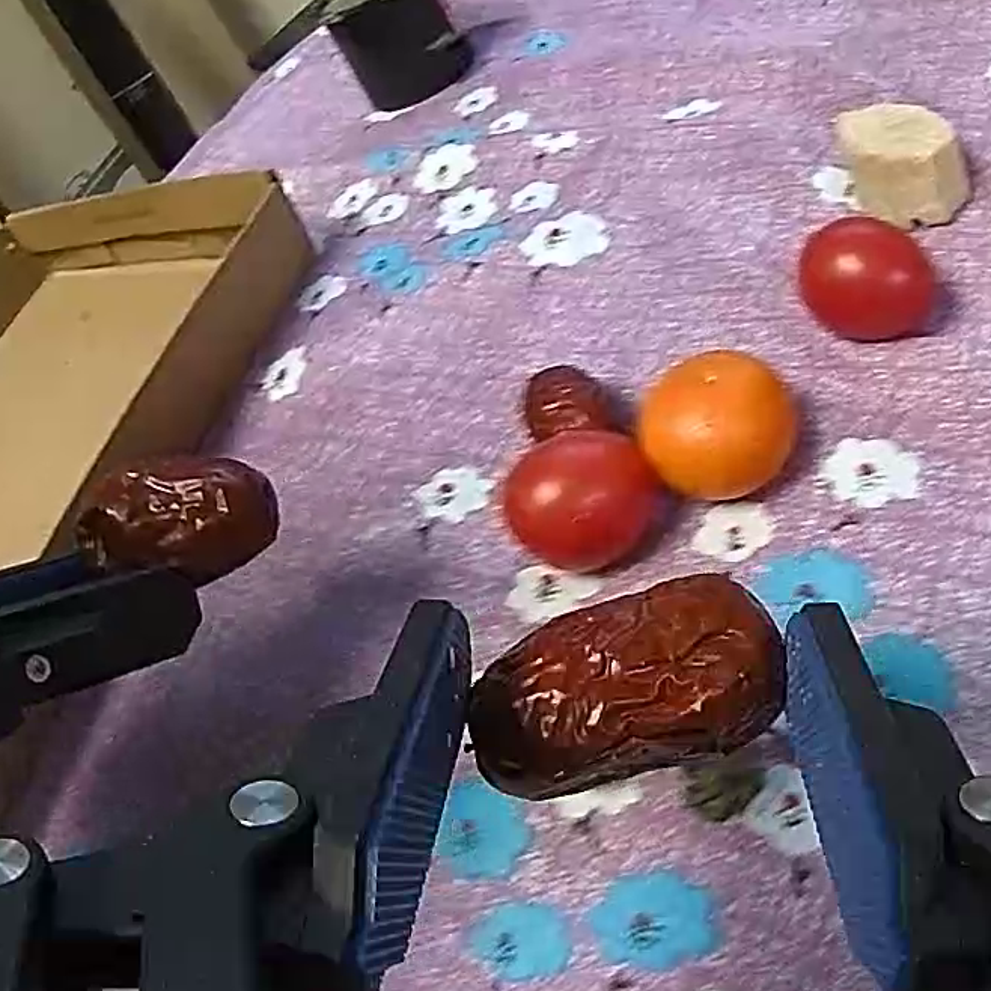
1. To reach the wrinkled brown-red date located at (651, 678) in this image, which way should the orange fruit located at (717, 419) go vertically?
Down.
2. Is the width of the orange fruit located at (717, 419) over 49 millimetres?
No.
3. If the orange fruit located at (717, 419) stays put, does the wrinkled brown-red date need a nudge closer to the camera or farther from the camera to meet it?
Farther.
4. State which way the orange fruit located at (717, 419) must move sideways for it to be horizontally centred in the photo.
Left.
